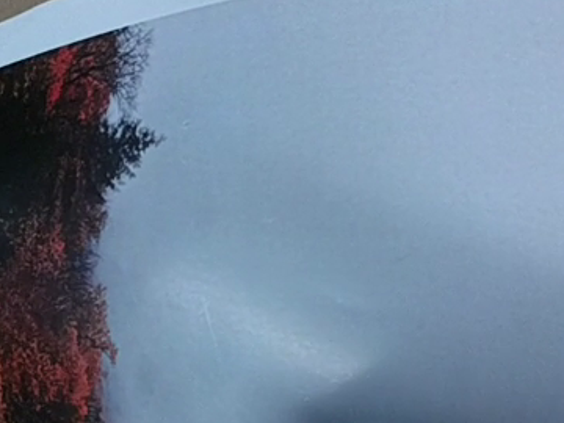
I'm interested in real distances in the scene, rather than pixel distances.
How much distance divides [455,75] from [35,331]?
0.137 meters

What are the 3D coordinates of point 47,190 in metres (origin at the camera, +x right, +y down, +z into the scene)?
(-0.068, -0.007, 0.146)

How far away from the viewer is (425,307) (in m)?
0.094

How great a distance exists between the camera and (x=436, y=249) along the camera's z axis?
93mm

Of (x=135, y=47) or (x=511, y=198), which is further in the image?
(x=135, y=47)

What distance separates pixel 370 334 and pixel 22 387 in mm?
121

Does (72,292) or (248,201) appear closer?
(248,201)

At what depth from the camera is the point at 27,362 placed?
0.154 meters

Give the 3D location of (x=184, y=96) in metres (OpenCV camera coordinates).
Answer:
(-0.023, -0.027, 0.121)

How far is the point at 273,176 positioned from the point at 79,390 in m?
0.087

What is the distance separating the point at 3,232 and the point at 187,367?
8.2 cm

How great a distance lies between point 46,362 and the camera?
5.83 inches

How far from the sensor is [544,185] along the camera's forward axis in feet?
0.274

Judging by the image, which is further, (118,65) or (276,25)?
(118,65)

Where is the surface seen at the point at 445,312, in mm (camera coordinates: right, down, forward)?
(29, 18, 92)

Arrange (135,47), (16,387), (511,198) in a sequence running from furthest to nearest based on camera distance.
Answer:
1. (16,387)
2. (135,47)
3. (511,198)

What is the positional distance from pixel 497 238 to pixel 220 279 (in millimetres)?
59

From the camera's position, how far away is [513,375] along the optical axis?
0.086m

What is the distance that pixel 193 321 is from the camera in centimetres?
12.0

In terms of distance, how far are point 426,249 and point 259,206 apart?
36 mm

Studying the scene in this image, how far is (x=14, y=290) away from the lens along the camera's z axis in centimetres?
15.5

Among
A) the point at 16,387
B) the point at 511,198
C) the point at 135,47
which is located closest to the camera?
the point at 511,198

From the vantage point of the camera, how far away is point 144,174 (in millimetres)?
127
